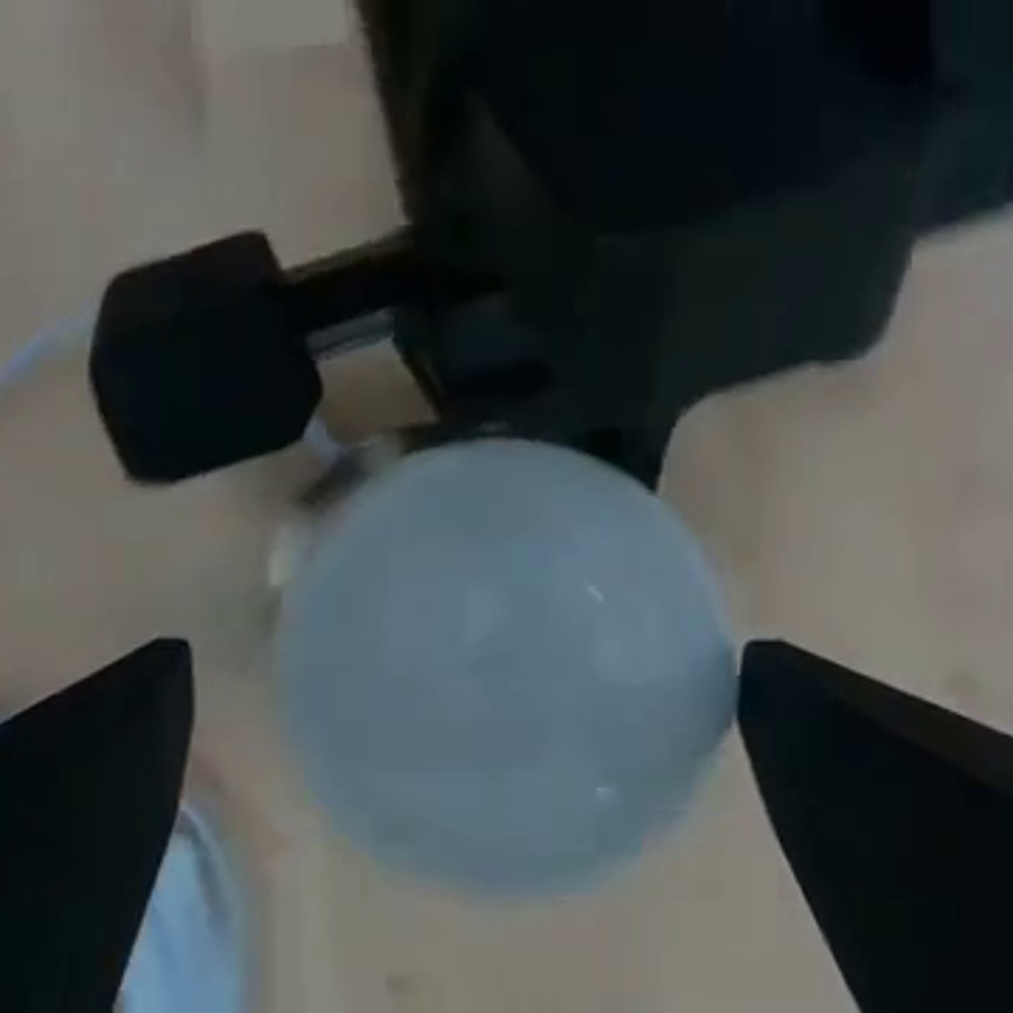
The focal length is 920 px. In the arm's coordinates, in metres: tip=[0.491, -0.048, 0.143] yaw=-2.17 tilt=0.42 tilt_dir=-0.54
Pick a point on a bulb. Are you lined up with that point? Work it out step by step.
Bulb: pixel (499, 662)
Where the gripper would land: (468, 666)
Offset right in the picture ≈ 0.003 m
Offset up in the picture ≈ 0.001 m
Picture right, in the arm's axes = (cos(yaw), sin(yaw)) = (cos(-2.17), sin(-2.17)) = (-0.564, -0.826)
Picture up, in the arm's axes = (-sin(yaw), cos(yaw)) = (0.826, -0.564)
Move = offset right × picture right + offset up × picture up = 0.003 × (-0.564, -0.826) + 0.001 × (0.826, -0.564) = (-0.001, -0.003) m
New position = tip + move = (0.491, -0.048) + (-0.001, -0.003) = (0.490, -0.051) m
Length of the move = √((-0.001)² + (-0.003)²) = 0.003 m
Lined up (within 0.02 m)? 0.003 < 0.02, so yes
